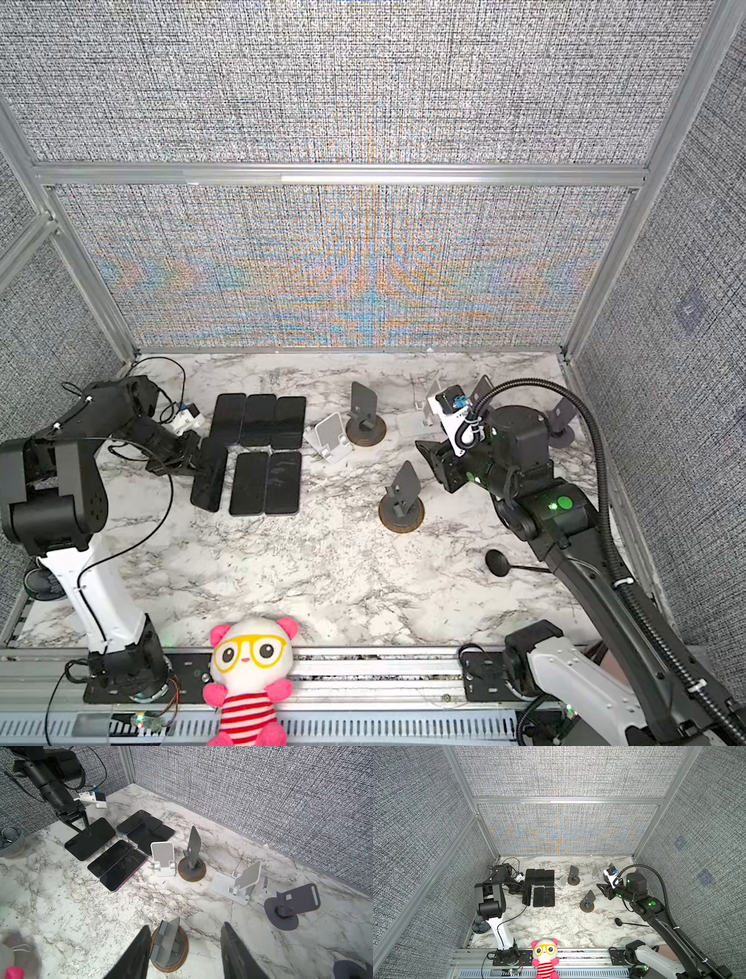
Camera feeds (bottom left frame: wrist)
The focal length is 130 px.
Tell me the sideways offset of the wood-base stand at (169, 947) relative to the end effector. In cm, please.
1.5 cm left
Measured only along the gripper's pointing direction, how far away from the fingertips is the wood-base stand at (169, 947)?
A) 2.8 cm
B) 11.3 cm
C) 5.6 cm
C
